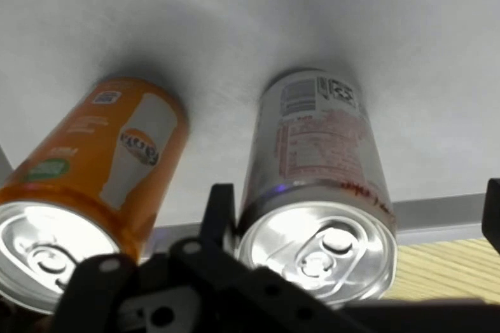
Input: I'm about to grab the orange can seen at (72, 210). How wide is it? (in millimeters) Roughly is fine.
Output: 55
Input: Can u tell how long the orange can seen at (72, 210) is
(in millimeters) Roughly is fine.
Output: 114
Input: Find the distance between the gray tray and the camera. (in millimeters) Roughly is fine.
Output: 213
